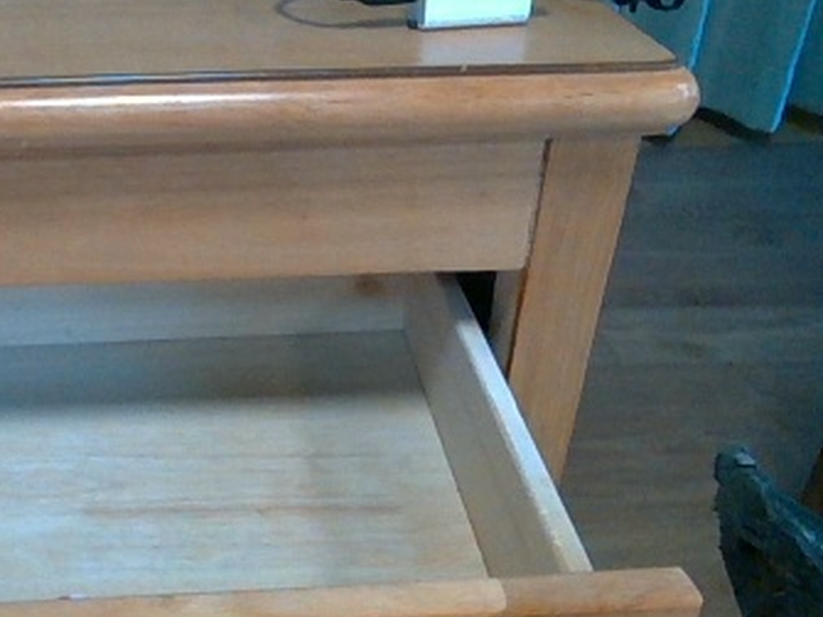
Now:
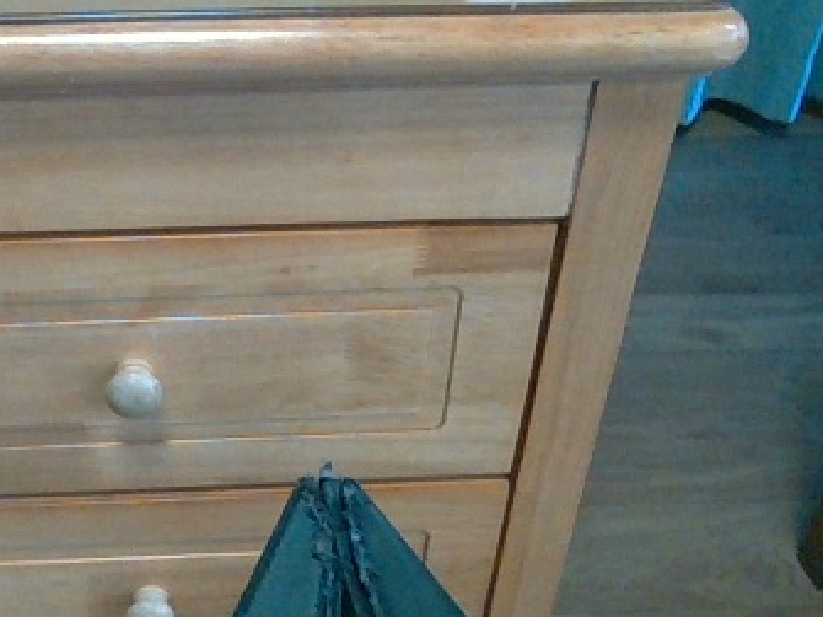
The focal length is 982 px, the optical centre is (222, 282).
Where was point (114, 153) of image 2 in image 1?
[71, 211]
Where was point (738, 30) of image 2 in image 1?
[688, 90]
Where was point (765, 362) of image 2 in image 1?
[742, 378]
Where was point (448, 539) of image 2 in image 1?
hidden
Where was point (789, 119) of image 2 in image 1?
[772, 127]
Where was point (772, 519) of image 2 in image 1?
hidden
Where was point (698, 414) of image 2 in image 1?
[675, 431]
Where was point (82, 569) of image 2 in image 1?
hidden
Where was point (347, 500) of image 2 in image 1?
on the gripper
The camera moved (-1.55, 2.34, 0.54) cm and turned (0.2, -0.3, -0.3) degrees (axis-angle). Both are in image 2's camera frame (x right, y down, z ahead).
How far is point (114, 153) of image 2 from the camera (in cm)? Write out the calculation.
Same point in image 1: (71, 211)
Lens distortion: small
Without the rotation = (71, 211) rotated by (-0.2, 0.3, 0.3) degrees = (77, 214)
Parallax in y = 214 − 153 = 61 px
Pixels from centre = 214 − 282 = -68 px
Depth = (focal length × move down − pixels from centre × move ahead) / parallax = (982 × 2.34 − (-68) × 0.54) / 61 = (2297.88 − (-36.72)) / 61 = 2334.6 / 61 = 38.3 cm
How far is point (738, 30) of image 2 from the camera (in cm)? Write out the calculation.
Same point in image 1: (688, 90)
Lens distortion: small
Without the rotation = (688, 90) rotated by (-0.2, 0.3, 0.3) degrees = (695, 96)
Parallax in y = 96 − 30 = 66 px
Pixels from centre = 96 − 282 = -186 px
Depth = (focal length × move down − pixels from centre × move ahead) / parallax = (982 × 2.34 − (-186) × 0.54) / 66 = (2297.88 − (-100.44)) / 66 = 2398.32 / 66 = 36.3 cm
